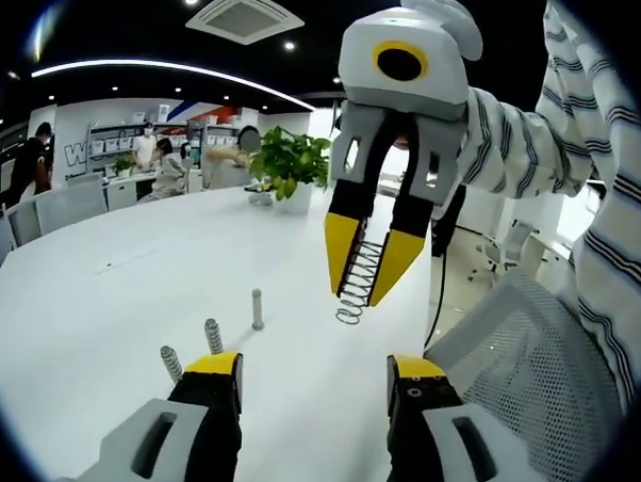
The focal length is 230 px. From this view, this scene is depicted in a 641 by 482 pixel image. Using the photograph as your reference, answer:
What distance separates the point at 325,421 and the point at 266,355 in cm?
10.5

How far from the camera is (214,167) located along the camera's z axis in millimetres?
1648

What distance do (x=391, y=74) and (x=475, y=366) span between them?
28.7cm

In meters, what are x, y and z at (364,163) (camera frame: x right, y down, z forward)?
(0.027, -0.047, 0.130)

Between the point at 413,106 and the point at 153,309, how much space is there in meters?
0.388

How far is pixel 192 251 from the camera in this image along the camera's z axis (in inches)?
17.93

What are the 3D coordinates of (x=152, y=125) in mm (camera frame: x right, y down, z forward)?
(-3814, -2710, 3569)

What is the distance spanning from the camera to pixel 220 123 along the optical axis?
519.8 centimetres

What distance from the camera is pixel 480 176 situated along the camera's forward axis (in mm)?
185

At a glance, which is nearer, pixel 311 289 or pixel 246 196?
pixel 311 289

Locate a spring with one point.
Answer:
(359, 283)

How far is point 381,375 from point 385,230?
635 mm

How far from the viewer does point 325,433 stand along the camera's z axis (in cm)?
14.9

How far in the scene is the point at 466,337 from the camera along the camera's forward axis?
21.5cm

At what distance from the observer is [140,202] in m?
1.946

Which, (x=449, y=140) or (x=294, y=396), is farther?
(x=294, y=396)

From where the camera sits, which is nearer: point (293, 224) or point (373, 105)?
point (373, 105)

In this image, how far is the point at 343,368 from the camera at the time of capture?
0.230 meters
